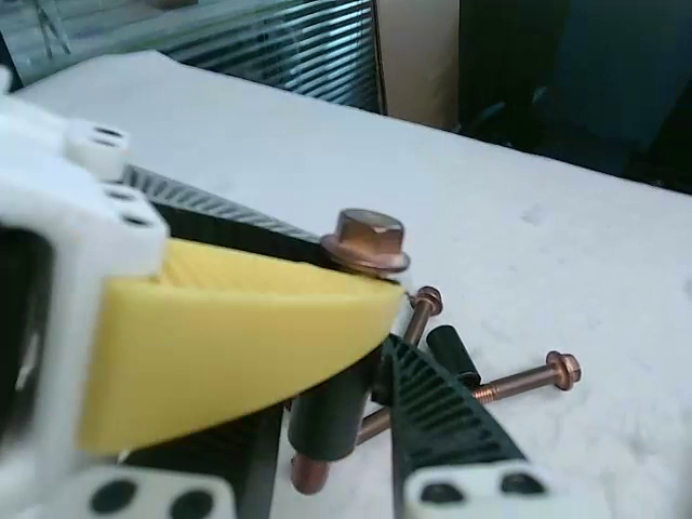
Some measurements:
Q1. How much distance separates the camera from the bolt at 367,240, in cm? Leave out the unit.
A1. 11.3

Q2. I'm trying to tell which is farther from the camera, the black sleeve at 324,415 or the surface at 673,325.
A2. surface at 673,325

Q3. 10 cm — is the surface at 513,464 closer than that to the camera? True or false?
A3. True.

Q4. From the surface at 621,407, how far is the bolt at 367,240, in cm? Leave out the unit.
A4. 20.1

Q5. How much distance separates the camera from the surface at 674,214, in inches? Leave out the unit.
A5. 15.3

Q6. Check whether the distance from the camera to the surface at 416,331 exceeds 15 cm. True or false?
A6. True.

